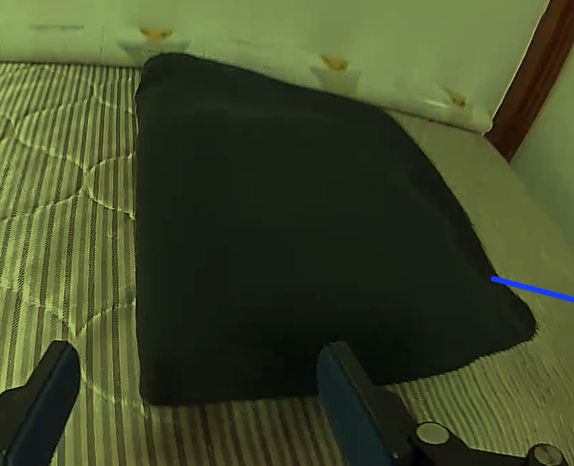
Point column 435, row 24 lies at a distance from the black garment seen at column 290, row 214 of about 51 cm.
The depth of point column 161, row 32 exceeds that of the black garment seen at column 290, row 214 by 21 cm.
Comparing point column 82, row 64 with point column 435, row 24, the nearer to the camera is point column 82, row 64.
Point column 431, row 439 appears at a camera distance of 8 cm.
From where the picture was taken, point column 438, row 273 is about 27 cm away.
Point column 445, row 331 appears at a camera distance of 25 cm.
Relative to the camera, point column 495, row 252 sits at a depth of 42 cm.
